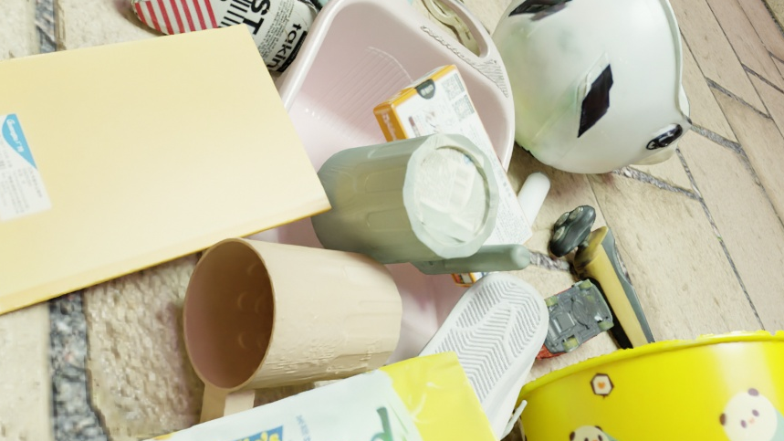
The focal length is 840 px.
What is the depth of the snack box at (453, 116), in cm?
63.0
